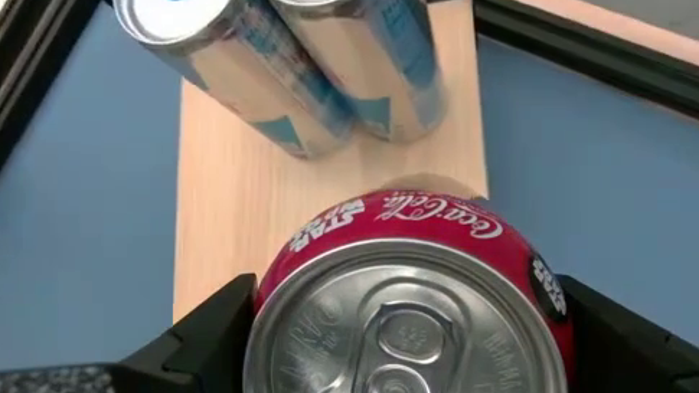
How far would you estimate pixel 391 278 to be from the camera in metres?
0.079

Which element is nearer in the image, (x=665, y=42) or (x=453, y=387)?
(x=453, y=387)

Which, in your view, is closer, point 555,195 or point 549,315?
point 549,315

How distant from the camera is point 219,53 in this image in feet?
0.572

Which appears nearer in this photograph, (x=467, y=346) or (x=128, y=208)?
(x=467, y=346)

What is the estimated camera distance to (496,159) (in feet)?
1.016

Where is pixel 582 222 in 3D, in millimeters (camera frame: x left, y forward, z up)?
(-146, 284, -16)

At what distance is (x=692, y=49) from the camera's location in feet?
0.870

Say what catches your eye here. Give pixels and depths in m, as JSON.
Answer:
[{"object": "red Coca-Cola can", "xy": [410, 340], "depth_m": 0.079}]

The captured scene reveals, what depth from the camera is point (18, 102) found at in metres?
0.420

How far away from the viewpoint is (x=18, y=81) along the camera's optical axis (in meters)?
0.421

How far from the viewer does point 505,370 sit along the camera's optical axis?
76mm

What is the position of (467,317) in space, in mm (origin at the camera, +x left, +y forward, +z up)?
(-20, 77, -21)

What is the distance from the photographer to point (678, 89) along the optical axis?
0.873 ft

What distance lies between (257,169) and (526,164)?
0.573ft

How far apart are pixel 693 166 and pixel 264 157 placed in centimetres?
26.2

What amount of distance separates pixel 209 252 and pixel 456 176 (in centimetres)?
15.9

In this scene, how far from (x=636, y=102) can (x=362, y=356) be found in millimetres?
291
